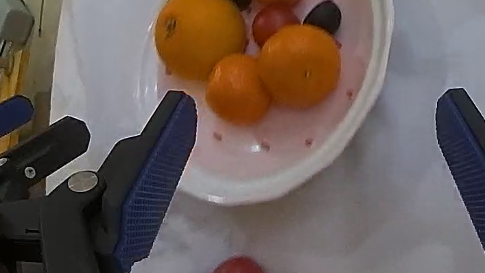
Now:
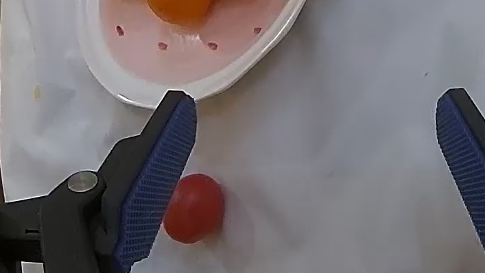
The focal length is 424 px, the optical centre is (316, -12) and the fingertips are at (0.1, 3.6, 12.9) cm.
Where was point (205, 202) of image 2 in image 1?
out of view
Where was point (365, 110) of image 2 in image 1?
[399, 226]
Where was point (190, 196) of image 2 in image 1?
out of view
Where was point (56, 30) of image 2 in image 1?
[109, 92]
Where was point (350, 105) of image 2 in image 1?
[387, 221]
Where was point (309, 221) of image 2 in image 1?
out of view
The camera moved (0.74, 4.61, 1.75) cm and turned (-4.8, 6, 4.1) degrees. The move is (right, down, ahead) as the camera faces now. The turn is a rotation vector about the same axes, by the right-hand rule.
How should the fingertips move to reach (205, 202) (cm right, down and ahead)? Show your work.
In image 1: out of view, so can't triangulate
Depth by eye ≈ 18.8 cm
Right of the camera ≈ -5.6 cm
Down from the camera ≈ 10.8 cm
From the fingertips = (right, down, depth) - fingertips = (-5.6, 10.8, 18.8) - (0.1, 3.6, 12.9) = (-5.7, 7.2, 5.9) cm
If I closed now, would that point be between the fingertips? no
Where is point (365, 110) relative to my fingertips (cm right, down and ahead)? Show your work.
In image 1: (399, 226)
Lens distortion: too large to triangulate
Depth by eye ≈ 17.9 cm
Right of the camera ≈ 2.2 cm
Down from the camera ≈ 5.3 cm
From the fingertips = (right, down, depth) - fingertips = (2.2, 5.3, 17.9) - (0.1, 3.6, 12.9) = (2.1, 1.7, 5.0) cm
If I closed now, would that point be between the fingertips? no
